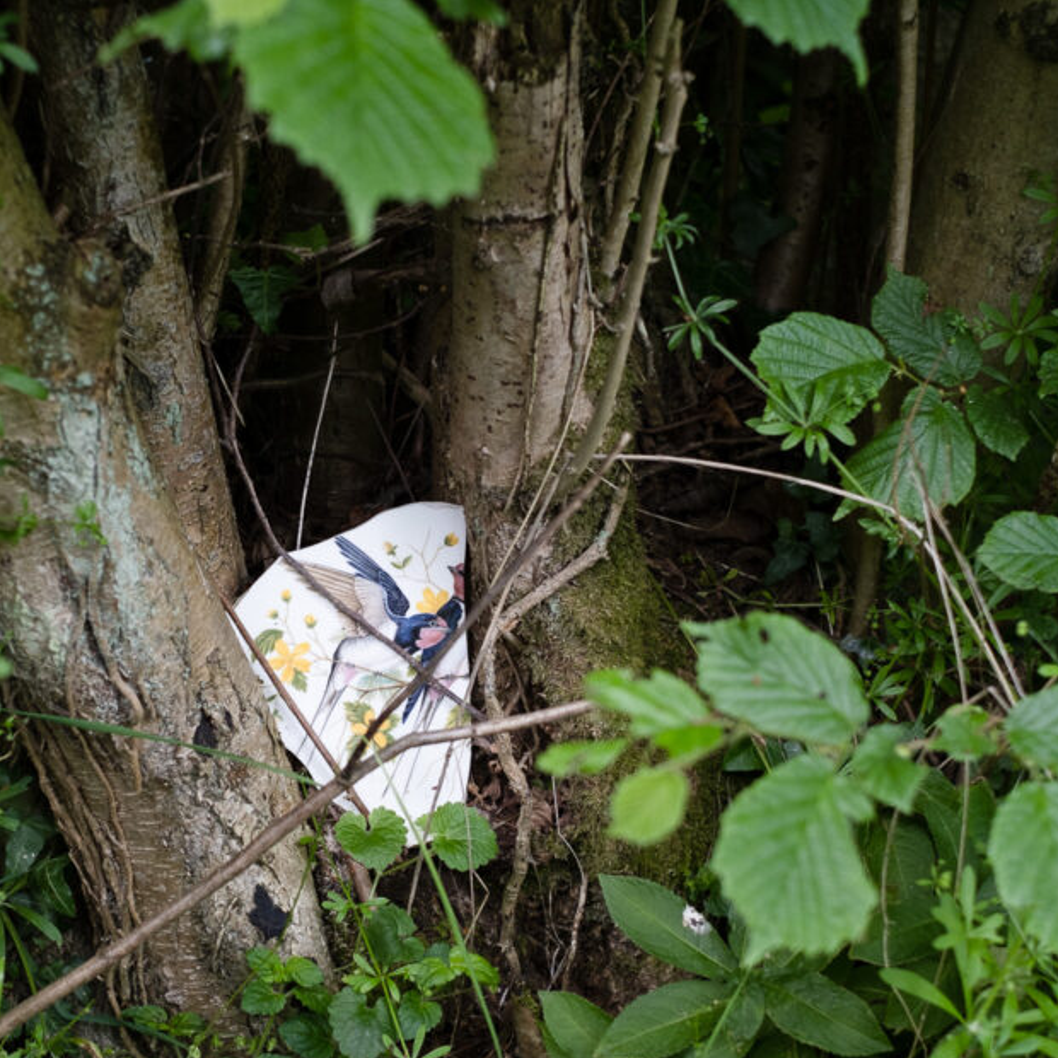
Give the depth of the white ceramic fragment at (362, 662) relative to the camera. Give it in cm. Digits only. 69.8
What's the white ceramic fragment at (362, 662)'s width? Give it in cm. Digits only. 10.2
